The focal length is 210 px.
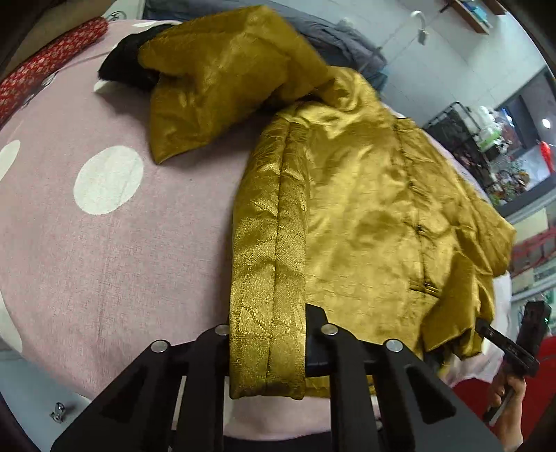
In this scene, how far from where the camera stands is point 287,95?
205 millimetres

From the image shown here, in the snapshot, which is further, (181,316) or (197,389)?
(181,316)

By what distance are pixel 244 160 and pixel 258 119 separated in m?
0.08

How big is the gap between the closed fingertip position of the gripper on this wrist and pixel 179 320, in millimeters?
79

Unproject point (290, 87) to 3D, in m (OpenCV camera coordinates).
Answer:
(0.015, -0.156, 0.192)

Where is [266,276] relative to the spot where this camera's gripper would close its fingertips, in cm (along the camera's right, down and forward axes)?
(-0.5, -1.3, -2.8)

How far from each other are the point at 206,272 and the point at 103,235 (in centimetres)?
9.7

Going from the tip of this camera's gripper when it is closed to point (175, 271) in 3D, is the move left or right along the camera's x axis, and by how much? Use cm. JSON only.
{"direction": "left", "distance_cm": 7.8}

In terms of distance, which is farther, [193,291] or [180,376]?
[193,291]

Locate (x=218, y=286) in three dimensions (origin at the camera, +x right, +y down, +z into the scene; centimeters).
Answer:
(-4.5, 4.3, 15.8)

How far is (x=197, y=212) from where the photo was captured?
0.17 m

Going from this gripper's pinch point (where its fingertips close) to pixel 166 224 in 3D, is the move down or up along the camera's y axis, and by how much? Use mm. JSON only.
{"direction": "up", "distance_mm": 41}

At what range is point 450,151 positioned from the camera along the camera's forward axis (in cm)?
76.0

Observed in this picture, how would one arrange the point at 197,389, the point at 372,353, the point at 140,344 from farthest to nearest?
the point at 140,344 > the point at 372,353 > the point at 197,389

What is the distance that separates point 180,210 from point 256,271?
106mm

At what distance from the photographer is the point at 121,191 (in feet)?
0.50

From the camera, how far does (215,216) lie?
180 millimetres

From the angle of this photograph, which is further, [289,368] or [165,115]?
[165,115]

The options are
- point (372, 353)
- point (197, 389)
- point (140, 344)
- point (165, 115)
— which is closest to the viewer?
point (197, 389)

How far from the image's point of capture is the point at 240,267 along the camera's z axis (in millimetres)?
105

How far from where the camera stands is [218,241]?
17.3cm

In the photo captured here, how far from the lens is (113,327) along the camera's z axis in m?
0.11

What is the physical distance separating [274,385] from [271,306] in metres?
0.04

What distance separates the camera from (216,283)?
159 millimetres

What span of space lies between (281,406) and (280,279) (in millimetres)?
102

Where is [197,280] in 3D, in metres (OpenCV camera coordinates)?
(-0.061, 0.038, 0.154)

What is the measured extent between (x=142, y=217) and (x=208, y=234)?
0.06 meters
